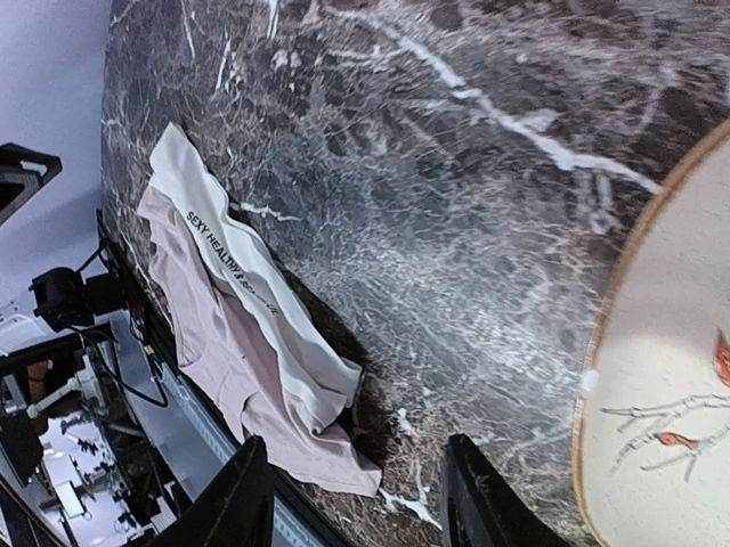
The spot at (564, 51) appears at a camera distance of 10.9 cm.
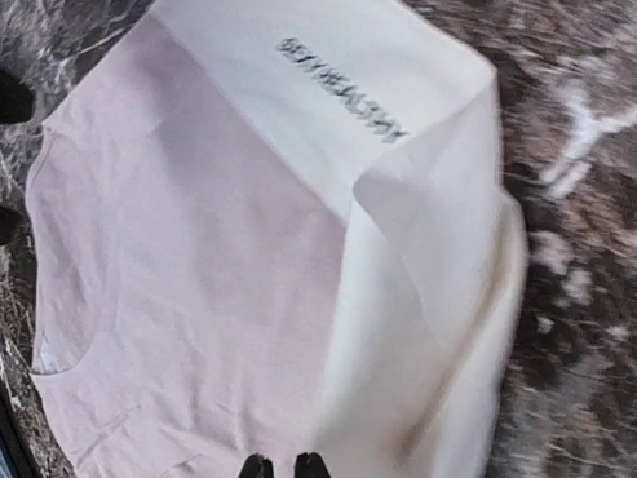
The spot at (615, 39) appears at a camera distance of 11.6 cm.
